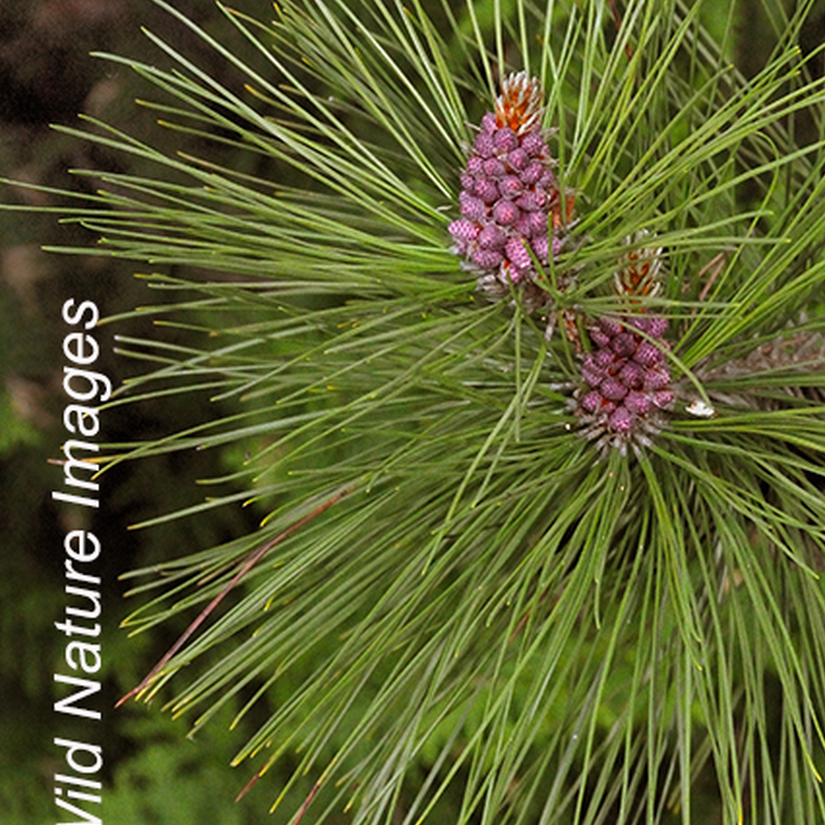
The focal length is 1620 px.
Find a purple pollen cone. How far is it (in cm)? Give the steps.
Location: (508, 190)
Opposite edges: (500, 283), (519, 72)
Apparent size = sqrt((519 - 500)^2 + (283 - 72)^2) = 212 px
Actual size ≈ 4.5 cm
Distance = focal length * actual size / apparent size = 1620 * 4.5 / 212 = 34.4 cm
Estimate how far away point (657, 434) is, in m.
0.382
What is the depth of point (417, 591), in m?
0.362
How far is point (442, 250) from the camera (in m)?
0.354
